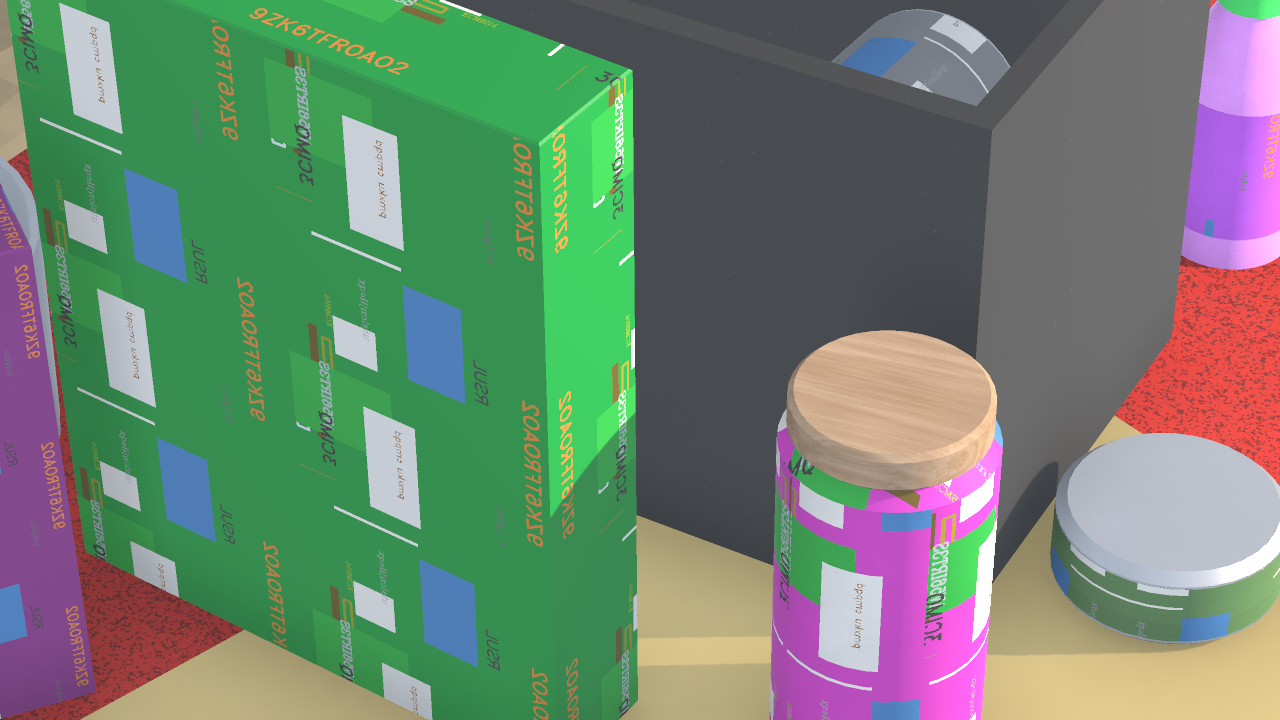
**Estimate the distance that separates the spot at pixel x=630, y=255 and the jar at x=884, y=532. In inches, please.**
4.7 in

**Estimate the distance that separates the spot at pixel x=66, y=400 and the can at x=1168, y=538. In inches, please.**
15.6 in

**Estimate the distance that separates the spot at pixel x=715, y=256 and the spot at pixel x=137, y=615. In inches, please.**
9.9 in

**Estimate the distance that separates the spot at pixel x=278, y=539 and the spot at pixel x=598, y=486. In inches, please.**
5.3 in

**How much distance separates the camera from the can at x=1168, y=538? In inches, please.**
47.7 in

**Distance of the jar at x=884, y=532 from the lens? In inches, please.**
42.4 in

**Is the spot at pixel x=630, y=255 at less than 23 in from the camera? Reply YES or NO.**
NO

